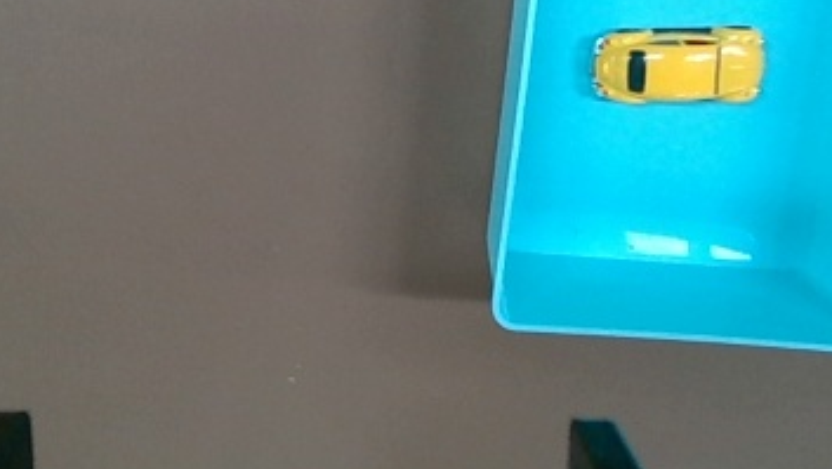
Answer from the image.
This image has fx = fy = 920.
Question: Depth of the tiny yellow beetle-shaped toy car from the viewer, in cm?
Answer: About 55.6 cm.

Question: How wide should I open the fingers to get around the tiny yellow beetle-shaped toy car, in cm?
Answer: About 4.5 cm across.

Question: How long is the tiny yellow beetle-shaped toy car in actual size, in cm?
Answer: 10.3 cm end to end.

